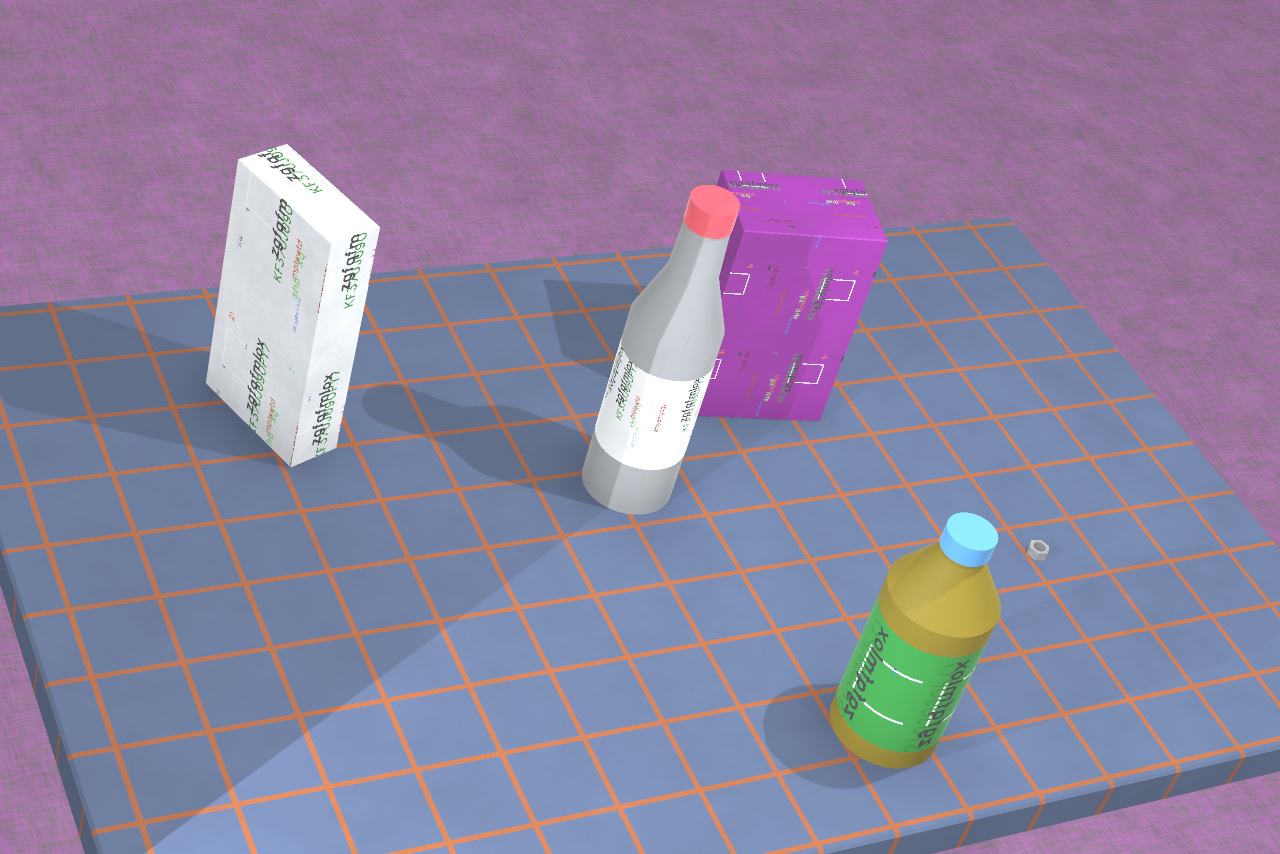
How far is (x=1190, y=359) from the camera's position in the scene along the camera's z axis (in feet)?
9.295

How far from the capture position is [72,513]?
4.448ft

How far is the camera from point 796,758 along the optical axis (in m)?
1.345

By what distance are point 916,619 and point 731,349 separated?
0.985ft

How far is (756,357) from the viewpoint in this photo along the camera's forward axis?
1529mm

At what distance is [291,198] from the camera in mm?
1335

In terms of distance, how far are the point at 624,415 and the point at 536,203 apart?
136.6 centimetres

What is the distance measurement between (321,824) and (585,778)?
156 mm

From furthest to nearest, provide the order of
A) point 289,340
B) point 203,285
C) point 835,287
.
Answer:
point 203,285 → point 835,287 → point 289,340

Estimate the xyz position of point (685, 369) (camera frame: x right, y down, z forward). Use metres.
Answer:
(0.028, -0.035, 1.390)

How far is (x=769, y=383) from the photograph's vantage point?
1.548 meters

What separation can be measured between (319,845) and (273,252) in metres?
0.359

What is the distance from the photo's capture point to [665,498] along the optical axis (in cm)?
147.5

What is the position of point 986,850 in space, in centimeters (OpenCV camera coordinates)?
(32.7, 39.9, 215.5)

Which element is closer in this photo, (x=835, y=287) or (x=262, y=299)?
(x=262, y=299)

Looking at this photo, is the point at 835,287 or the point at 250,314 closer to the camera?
the point at 250,314

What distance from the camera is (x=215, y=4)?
291.5 cm
